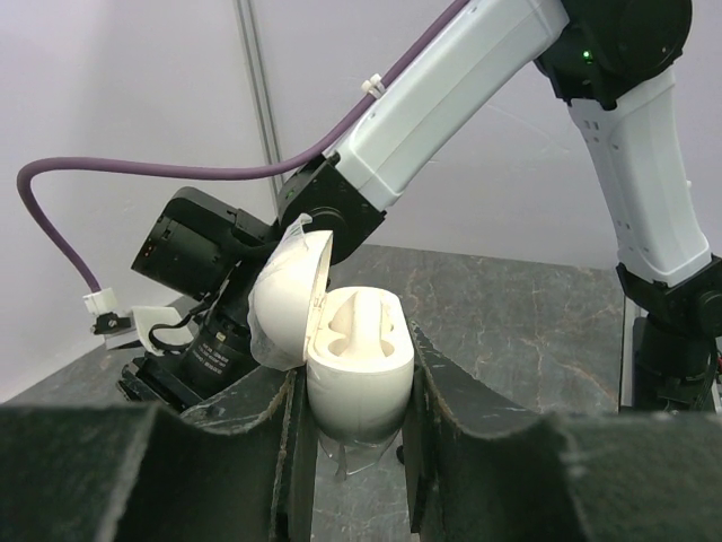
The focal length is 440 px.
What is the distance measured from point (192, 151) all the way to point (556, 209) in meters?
0.671

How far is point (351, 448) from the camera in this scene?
0.095m

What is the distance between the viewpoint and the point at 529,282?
71.5cm

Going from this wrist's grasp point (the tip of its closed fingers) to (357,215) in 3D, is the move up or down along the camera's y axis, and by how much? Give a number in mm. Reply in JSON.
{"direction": "up", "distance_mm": 58}

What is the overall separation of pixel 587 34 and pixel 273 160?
80.6 cm

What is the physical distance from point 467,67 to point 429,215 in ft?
1.968

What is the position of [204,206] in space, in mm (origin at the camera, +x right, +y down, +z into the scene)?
(-109, -45, 296)

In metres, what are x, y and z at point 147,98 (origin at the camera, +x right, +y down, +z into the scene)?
(-0.370, -0.293, 0.736)

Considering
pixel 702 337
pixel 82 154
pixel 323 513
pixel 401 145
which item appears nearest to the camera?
pixel 401 145

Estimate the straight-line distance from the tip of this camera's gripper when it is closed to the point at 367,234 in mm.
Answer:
165

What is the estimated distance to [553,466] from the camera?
34 millimetres

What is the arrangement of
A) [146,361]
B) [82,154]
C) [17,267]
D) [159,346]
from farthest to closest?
[82,154] → [17,267] → [159,346] → [146,361]

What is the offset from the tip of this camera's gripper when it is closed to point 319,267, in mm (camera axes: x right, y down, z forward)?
(-11, -20, -35)

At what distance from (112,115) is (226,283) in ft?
1.767

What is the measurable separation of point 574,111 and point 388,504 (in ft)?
1.205

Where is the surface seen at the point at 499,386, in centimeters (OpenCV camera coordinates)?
(15.2, 13.1, 50.8)

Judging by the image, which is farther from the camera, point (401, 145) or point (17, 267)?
point (17, 267)

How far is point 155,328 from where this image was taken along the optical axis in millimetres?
348

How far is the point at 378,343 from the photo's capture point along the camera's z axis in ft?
0.321

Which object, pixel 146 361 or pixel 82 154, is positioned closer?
pixel 146 361

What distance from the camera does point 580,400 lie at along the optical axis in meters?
0.474

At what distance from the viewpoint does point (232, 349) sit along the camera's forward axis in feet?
1.040

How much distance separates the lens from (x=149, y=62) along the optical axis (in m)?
0.729

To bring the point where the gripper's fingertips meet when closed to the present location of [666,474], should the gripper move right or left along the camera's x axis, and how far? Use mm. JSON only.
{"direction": "right", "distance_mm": 23}

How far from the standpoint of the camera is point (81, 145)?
65.6cm

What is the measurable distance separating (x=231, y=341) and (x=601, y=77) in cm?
31.7
